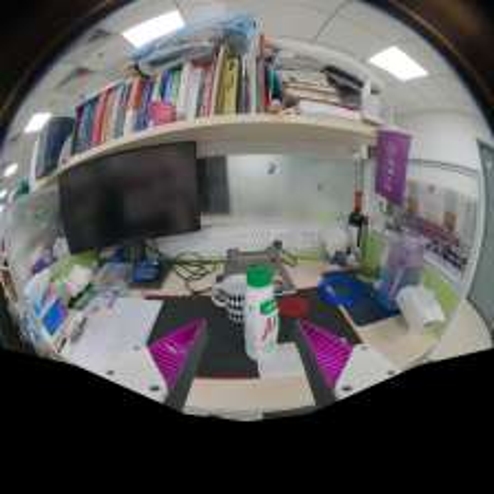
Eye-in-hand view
<question>how wide is the white bottle @ (261,320), more than 1 inch?</question>
<answer>Yep</answer>
<question>What's the distance between the green cap @ (259,276) and the dark bottle @ (356,219)? Roughly is fine.</question>
<answer>22 inches</answer>
<question>How much distance separates the camera from the monitor @ (144,192)? Roughly is fine.</question>
<answer>22 inches</answer>
